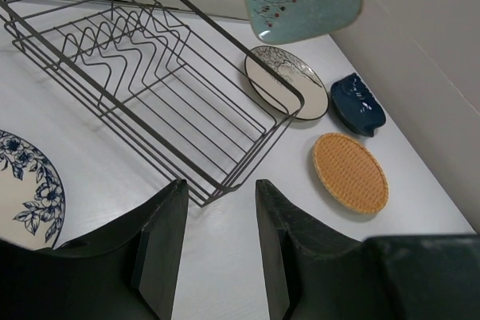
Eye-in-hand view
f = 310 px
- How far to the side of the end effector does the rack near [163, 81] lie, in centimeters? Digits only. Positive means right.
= -12
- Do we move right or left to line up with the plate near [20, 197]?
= left
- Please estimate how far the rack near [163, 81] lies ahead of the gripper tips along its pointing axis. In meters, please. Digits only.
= 0.36
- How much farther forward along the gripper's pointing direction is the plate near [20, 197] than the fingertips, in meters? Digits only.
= 0.10
